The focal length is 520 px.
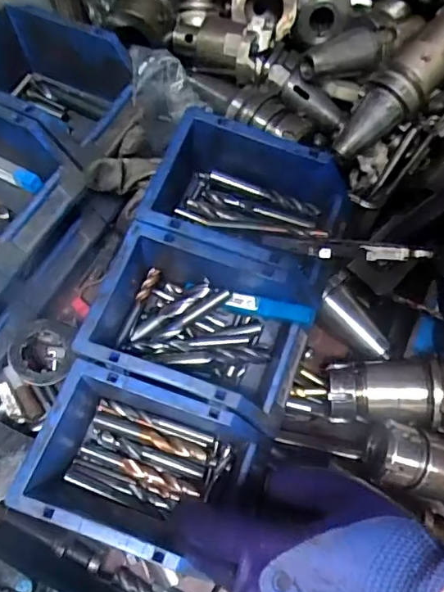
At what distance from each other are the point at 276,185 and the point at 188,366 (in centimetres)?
17.2

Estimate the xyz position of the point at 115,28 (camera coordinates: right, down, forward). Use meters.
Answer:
(-0.096, -0.238, 0.474)

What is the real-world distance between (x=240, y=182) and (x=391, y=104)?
159mm

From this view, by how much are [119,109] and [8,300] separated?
0.615ft

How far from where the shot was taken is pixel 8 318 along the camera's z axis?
427 millimetres

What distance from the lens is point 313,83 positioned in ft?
1.671

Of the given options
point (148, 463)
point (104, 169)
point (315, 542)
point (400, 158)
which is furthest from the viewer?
point (400, 158)

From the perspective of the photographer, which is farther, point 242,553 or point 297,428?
point 297,428

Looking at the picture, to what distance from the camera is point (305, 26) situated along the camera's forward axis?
0.531m

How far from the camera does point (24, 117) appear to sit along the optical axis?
397 millimetres

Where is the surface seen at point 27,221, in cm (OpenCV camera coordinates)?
(-14.8, -5.6, 39.4)

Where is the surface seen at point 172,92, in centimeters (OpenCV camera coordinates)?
(-4.3, -17.5, 45.5)

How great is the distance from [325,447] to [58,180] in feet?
1.001

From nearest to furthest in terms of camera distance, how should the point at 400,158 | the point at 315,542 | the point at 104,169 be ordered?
the point at 315,542 → the point at 104,169 → the point at 400,158

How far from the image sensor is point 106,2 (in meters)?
0.510

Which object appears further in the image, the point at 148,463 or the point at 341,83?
the point at 341,83

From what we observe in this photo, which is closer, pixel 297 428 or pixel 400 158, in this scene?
pixel 297 428

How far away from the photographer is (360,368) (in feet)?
1.344

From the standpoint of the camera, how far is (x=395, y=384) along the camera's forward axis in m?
0.402

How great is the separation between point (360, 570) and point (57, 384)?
0.294 m

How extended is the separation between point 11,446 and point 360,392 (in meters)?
0.280

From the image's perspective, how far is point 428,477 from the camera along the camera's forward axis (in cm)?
37.6

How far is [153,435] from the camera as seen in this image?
1.264 ft
